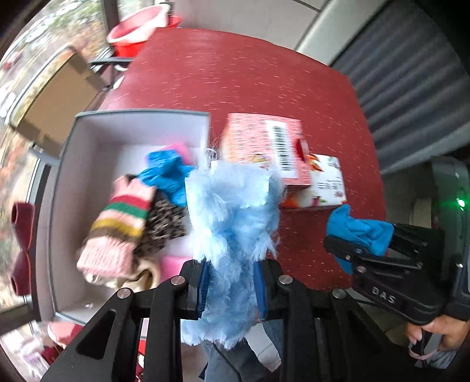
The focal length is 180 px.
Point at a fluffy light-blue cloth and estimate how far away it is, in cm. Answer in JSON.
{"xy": [231, 222], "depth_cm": 8.5}
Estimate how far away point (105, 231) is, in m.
0.19
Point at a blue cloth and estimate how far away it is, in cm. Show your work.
Pixel: (168, 173)
Endpoints: (159, 189), (182, 158)
Apparent size = sqrt((182 - 159)^2 + (189 - 158)^2) = 39 px
Actual size ≈ 5.0 cm
Depth = focal length * actual size / apparent size = 180 * 5.0 / 39 = 23.1 cm
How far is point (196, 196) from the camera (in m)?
0.07
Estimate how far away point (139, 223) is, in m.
0.21
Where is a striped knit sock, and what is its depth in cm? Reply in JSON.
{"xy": [117, 228], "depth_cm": 19.9}
